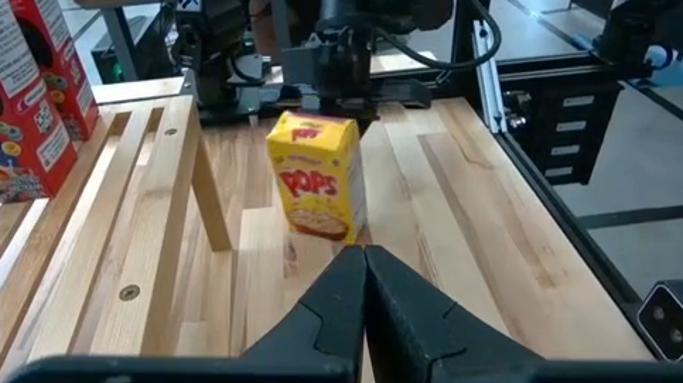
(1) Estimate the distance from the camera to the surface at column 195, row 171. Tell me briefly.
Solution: 38.4 centimeters from the camera.
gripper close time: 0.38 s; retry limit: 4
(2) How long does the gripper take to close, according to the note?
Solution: The gripper takes 0.38 s to close.
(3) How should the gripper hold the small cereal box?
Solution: Gently by its sides, without crushing it.
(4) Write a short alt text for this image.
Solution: A robot gripper's view of a workbench with a cereal box standing on it and a slatted wooden rack to the left.
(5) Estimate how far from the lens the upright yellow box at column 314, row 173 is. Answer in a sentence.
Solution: It's about 41.2 centimeters away.
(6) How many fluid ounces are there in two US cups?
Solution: There are 16 US fluid ounces in two US cups.
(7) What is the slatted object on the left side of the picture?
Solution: A wooden rack or shelf.
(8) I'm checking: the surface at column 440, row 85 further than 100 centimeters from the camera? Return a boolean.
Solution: False
